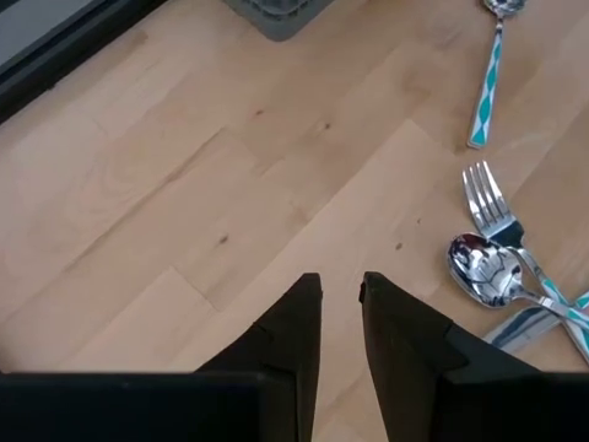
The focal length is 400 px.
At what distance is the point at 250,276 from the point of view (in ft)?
0.85

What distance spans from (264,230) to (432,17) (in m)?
0.23

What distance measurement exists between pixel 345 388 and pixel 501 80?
0.26 meters

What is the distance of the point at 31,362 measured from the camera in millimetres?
241

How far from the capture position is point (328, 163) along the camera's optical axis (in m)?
0.28

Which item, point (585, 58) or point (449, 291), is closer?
point (449, 291)

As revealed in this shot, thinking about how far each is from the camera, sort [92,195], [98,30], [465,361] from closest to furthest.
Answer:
[465,361]
[92,195]
[98,30]

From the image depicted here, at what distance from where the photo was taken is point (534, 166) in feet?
0.94

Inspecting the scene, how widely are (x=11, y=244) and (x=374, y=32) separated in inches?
11.95

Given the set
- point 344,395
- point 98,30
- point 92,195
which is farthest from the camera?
point 98,30

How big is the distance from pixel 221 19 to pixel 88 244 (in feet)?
0.65

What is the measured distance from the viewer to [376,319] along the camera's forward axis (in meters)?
0.09

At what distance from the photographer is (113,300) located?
0.25 meters

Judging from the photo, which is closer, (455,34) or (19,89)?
(19,89)

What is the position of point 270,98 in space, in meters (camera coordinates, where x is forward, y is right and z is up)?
(0.297, -0.018, 0.091)

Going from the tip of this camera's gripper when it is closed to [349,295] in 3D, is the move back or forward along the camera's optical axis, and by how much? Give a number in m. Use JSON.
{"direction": "forward", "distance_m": 0.148}

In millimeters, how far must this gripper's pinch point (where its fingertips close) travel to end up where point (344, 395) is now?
157

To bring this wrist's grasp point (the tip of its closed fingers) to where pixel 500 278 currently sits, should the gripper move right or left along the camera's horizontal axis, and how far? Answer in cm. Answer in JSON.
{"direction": "right", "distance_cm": 11.6}

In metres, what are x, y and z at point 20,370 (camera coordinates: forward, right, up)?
(0.239, -0.163, -0.089)

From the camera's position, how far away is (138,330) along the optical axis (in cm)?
24.8

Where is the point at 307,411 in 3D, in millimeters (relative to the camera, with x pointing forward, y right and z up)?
(70, 2, -34)

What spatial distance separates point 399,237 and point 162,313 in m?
0.16

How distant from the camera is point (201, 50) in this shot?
0.31 meters

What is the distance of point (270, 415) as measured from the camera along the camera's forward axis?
36 mm

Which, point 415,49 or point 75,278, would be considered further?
point 415,49

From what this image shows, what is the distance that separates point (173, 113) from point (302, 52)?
0.11 metres

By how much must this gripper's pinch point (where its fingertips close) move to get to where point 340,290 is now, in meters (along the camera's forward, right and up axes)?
(0.149, 0.016, -0.025)
